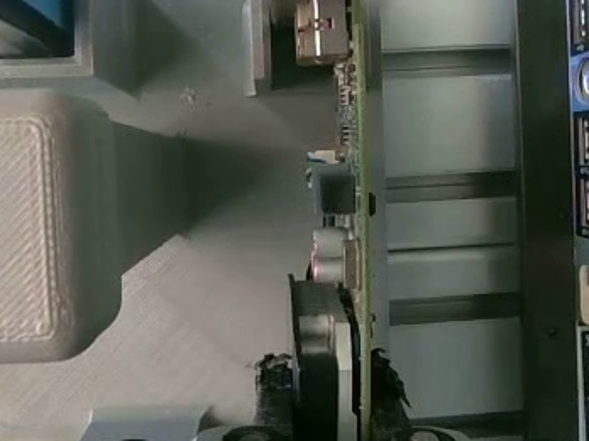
From where the picture was taken, the spot at (466, 277) is about 21.9 cm away.
Looking at the graphics card at (351, 196) and the spot at (522, 203), the camera sits closer to the graphics card at (351, 196).
Between the spot at (41, 357) and the spot at (141, 294), the nearer to the camera turns out to be the spot at (41, 357).
Comparing how far the spot at (327, 423) and the spot at (454, 188) are from the camera, the farther is the spot at (454, 188).
The segment joining the spot at (197, 359) and the graphics card at (351, 196) has a length of 10.0 cm.
